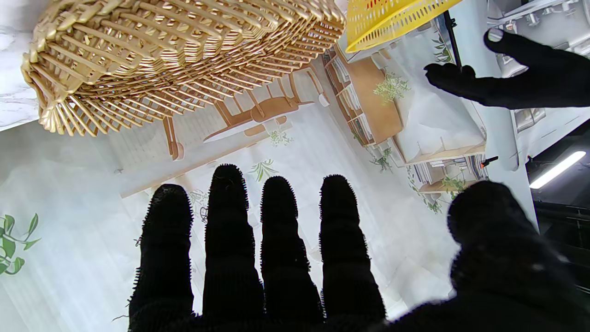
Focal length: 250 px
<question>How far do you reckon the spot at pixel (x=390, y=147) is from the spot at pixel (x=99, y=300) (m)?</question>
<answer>1.073 meters</answer>
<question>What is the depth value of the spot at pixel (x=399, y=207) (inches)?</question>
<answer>38.7 inches</answer>
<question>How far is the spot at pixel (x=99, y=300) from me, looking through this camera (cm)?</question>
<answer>54.7 centimeters</answer>
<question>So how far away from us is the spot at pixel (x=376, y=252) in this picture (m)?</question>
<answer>0.882 meters</answer>
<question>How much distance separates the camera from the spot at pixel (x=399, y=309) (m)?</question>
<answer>0.896 meters</answer>
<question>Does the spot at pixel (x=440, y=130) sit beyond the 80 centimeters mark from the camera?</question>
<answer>yes</answer>
